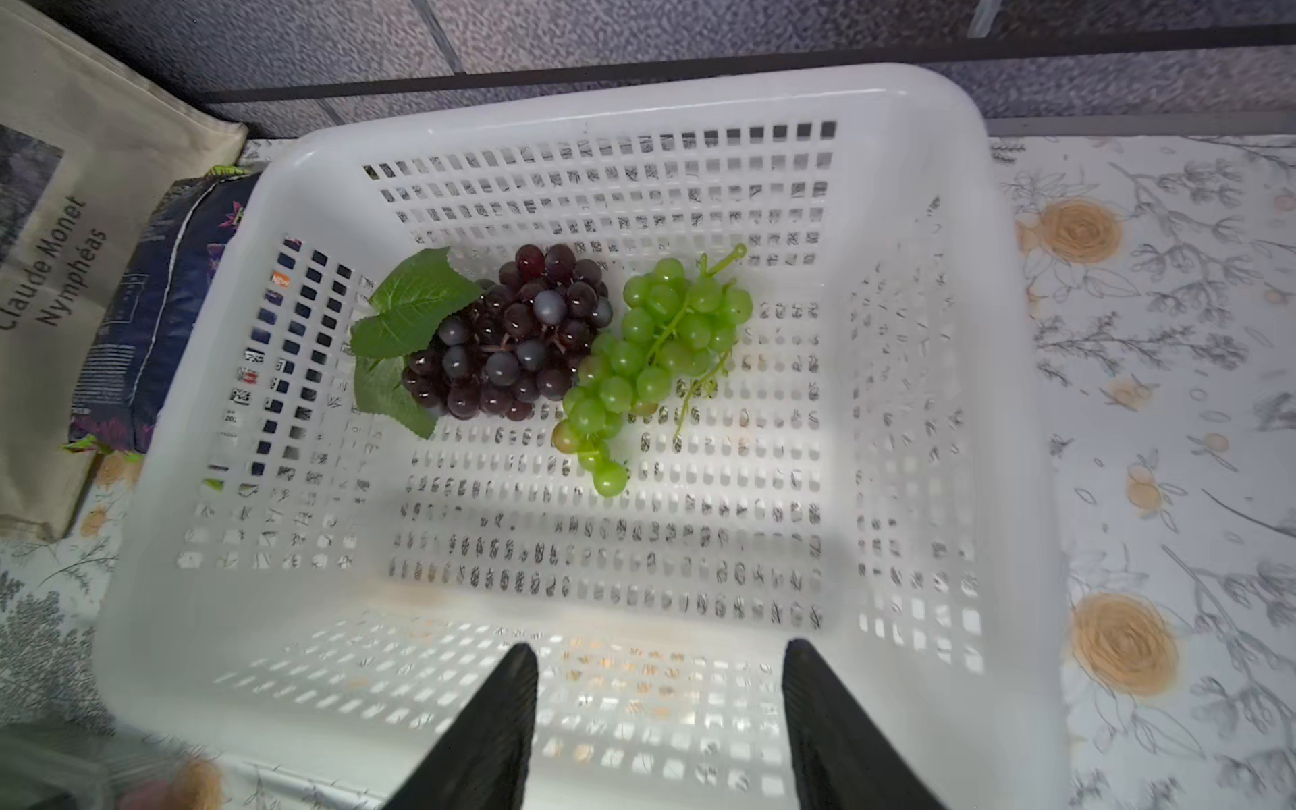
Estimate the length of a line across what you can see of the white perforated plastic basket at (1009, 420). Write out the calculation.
Real size ≈ 35.4 cm
Edges: (152, 437), (1044, 437)
Size in pixels = 1044 - 152 = 892 px
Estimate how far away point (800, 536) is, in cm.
23.9
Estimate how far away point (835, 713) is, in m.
0.065
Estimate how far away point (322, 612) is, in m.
0.246
